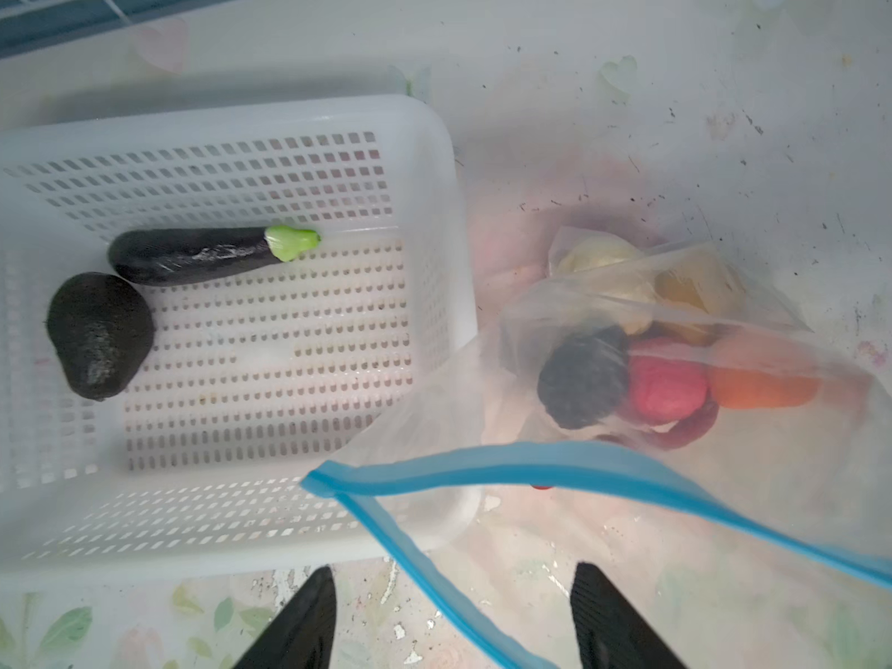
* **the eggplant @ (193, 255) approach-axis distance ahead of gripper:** 24.3 cm
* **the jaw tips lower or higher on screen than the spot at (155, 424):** lower
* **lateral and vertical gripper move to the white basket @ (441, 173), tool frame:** left: 0.4 cm and up: 8.3 cm
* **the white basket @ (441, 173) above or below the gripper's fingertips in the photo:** above
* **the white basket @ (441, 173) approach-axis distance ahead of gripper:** 19.7 cm
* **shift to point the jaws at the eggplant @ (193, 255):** left: 20.2 cm and up: 2.8 cm
